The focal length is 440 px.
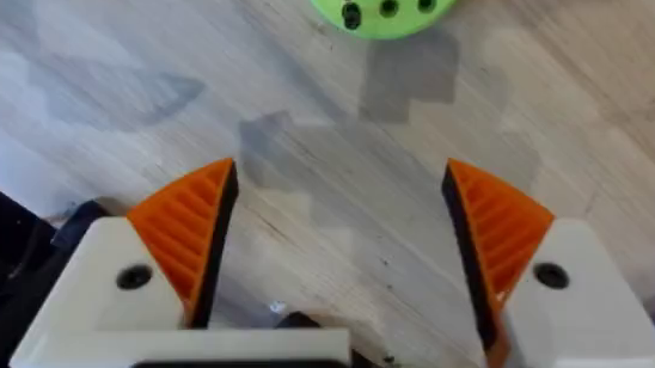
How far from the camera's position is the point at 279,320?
351 mm

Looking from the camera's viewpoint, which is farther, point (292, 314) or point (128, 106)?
point (292, 314)

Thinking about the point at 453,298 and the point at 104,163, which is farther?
the point at 453,298

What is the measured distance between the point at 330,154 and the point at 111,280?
0.18 meters

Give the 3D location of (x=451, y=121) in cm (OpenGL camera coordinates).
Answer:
(7.6, 3.9, -26.7)

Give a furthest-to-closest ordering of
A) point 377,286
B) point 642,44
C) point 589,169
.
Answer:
point 377,286 → point 589,169 → point 642,44

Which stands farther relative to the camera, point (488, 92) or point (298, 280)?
point (298, 280)

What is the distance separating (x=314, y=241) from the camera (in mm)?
314

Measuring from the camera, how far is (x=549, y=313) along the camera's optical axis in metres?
0.13

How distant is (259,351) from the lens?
94 mm

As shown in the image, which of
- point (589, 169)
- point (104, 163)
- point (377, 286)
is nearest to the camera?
point (589, 169)

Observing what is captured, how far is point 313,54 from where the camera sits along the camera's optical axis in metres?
0.26

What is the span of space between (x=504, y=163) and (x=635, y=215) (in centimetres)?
9.7

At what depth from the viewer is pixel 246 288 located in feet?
1.11

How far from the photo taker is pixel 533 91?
0.26 metres

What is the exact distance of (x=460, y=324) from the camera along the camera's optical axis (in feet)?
1.11

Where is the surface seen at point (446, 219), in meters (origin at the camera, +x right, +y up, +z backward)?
(0.081, -0.024, -0.298)

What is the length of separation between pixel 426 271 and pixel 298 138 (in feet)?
0.45

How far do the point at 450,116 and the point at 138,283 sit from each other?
207 mm

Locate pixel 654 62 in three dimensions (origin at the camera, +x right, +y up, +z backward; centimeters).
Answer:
(18.6, 6.9, -24.3)

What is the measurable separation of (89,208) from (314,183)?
0.16 metres

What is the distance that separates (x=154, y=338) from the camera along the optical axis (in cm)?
9.6

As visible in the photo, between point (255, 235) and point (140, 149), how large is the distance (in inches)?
3.82
